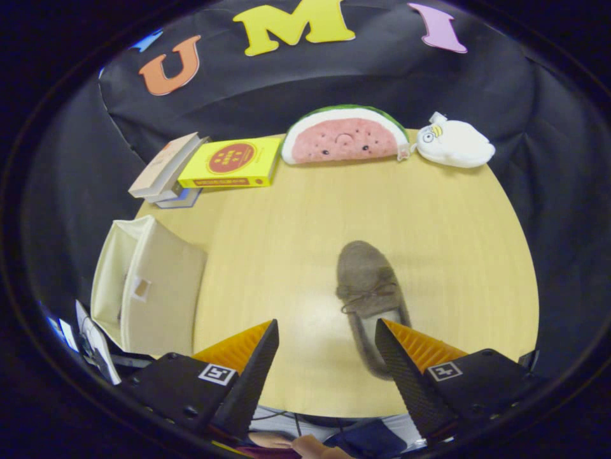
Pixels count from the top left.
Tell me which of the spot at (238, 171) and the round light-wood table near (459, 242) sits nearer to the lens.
The round light-wood table near (459, 242).
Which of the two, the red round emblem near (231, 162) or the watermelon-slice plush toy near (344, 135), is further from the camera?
The red round emblem.
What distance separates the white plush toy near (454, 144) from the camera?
Approx. 31.9 centimeters.
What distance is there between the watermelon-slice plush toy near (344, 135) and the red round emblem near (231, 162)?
Approx. 28.7 centimeters.
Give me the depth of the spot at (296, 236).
Approx. 38.4 centimeters.
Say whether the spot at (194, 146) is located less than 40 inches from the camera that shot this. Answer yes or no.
Yes.
